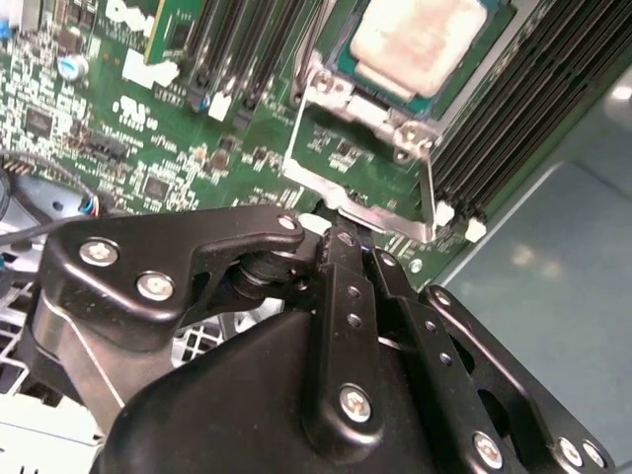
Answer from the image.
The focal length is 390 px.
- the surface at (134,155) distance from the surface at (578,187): 20.5 centimetres
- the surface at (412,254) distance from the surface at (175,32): 15.9 centimetres
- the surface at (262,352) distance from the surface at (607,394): 12.3 centimetres
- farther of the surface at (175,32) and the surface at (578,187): The surface at (578,187)
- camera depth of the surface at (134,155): 19.0 centimetres
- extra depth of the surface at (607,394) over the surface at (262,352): 5.5 centimetres
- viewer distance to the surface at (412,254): 22.3 centimetres
